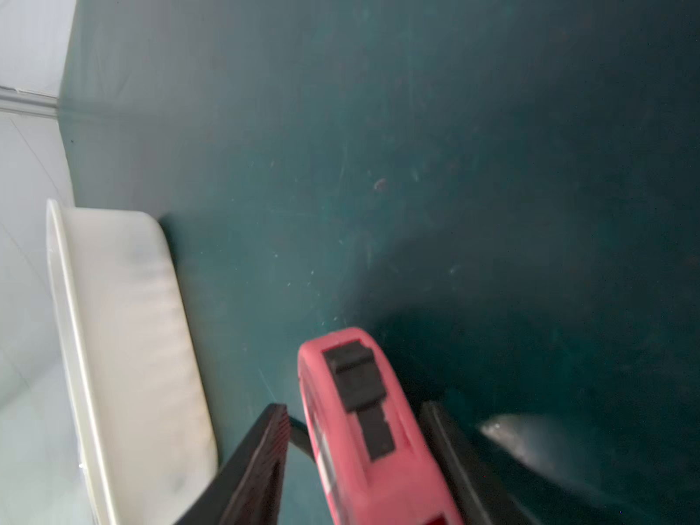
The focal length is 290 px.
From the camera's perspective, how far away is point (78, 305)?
17.9 cm

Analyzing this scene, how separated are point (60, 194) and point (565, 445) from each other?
0.795m

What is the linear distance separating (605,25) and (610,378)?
0.072 metres

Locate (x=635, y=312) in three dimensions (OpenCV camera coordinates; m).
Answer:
(0.062, 0.010, 0.066)

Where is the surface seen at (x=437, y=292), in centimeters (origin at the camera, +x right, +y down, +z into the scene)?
(2.8, 0.9, 9.4)

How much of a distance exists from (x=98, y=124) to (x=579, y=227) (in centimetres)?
50.2

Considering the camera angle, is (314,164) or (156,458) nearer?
(314,164)

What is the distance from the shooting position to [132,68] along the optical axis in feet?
0.853

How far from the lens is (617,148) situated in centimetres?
6.4

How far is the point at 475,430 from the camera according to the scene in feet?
0.296

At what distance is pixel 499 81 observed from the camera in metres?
0.077

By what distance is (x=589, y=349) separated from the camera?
0.233 feet

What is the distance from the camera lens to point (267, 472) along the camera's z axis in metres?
0.082

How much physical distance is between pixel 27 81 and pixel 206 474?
0.699 metres

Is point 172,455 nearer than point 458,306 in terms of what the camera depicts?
No

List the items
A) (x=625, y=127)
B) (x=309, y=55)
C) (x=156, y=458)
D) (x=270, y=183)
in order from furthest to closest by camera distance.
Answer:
1. (x=156, y=458)
2. (x=270, y=183)
3. (x=309, y=55)
4. (x=625, y=127)

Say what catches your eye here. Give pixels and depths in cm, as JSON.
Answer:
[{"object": "mat", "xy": [463, 182], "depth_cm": 8.5}, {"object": "pink tape measure", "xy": [366, 427], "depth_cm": 7.0}]

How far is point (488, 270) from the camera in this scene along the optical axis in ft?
0.274
